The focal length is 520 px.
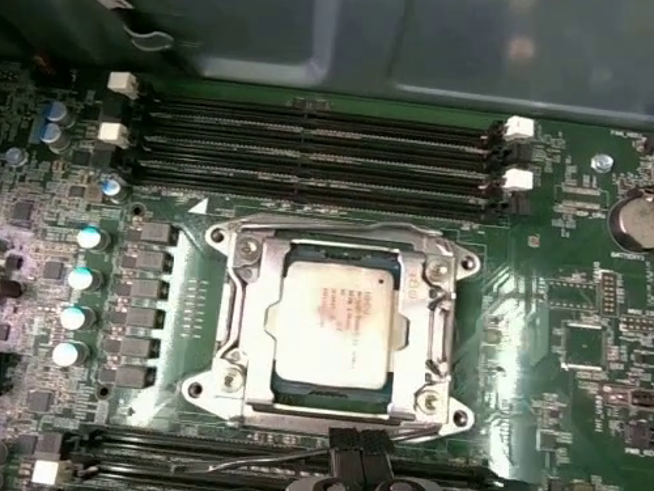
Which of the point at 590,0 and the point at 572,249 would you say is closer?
the point at 590,0

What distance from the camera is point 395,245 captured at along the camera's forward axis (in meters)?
0.193

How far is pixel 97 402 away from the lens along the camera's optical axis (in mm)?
181

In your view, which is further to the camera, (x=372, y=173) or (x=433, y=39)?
(x=372, y=173)

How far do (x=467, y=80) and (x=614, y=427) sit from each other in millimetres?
137

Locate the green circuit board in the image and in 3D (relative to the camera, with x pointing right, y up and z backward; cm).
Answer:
(582, 291), at (9.7, -1.7, -19.7)

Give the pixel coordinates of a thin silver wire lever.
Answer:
(257,460)

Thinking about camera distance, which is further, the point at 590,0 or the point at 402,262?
the point at 402,262

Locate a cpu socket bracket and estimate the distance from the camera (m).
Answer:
(430, 303), 0.187 m

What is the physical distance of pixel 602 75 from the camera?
7.05 inches

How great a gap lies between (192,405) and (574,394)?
137mm

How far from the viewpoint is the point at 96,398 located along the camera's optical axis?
0.595ft

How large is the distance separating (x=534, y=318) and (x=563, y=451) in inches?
1.85

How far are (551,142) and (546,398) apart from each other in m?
0.099

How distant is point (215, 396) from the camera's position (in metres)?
0.180

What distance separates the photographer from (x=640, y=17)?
148 millimetres

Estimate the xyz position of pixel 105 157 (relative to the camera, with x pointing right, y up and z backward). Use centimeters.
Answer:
(-7.7, 3.1, -17.8)

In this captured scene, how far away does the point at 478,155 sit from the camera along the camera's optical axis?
0.199m

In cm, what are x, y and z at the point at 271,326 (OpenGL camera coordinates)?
(-1.9, -2.8, -18.2)

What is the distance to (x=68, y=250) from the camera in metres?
0.190
